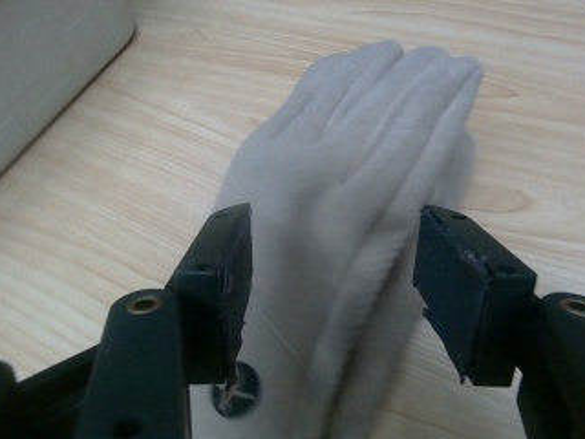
1. I want the one farther from the camera, the spot at pixel [542, 335] or the beige glove near [348, 183].
the beige glove near [348, 183]
2. I want the one farther from the camera, the spot at pixel [291, 178] or the spot at pixel [423, 366].
the spot at pixel [291, 178]
3. I want the one farther from the camera, the spot at pixel [304, 342] or the spot at pixel [244, 59].
the spot at pixel [244, 59]
